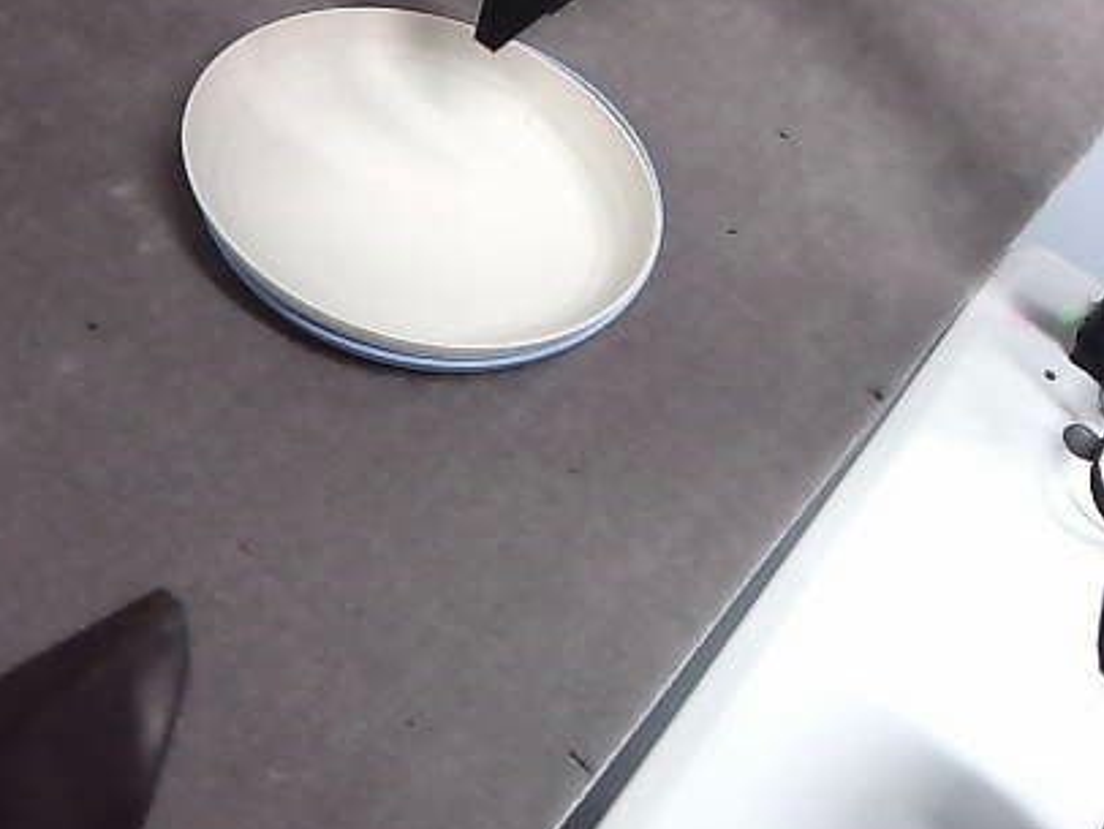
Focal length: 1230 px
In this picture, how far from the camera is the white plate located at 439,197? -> 55.2 cm.
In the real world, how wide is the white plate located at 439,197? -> 20.2 cm.
